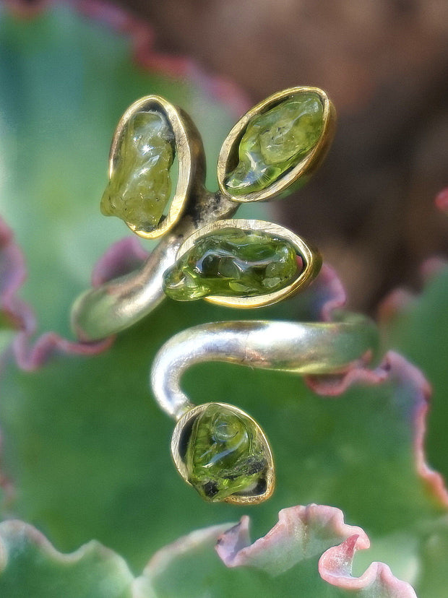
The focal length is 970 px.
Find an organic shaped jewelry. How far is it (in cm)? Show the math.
Pixel: (199, 212)
Opposite edges: (78, 336), (323, 93)
Size in the image = √((323 - 78)² + (336 - 93)²) = 345 px
Physical size ≈ 2.4 cm
Distance from the camera = focal length · physical size / size in the image = 970 · 2.4 / 345 = 6.7 cm
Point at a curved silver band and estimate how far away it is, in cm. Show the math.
Pixel: (261, 351)
Opposite edges: (152, 368), (376, 331)
Size in the image = √((376 - 152)² + (368 - 331)²) = 227 px
Physical size ≈ 1.6 cm
Distance from the camera = focal length · physical size / size in the image = 970 · 1.6 / 227 = 6.8 cm
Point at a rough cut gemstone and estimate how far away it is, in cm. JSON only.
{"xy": [233, 266], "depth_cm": 6.5}
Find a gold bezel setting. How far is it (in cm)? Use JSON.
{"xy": [277, 231], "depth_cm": 6.6}
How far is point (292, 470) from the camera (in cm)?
7.5
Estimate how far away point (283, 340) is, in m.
0.068
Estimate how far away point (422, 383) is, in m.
0.074
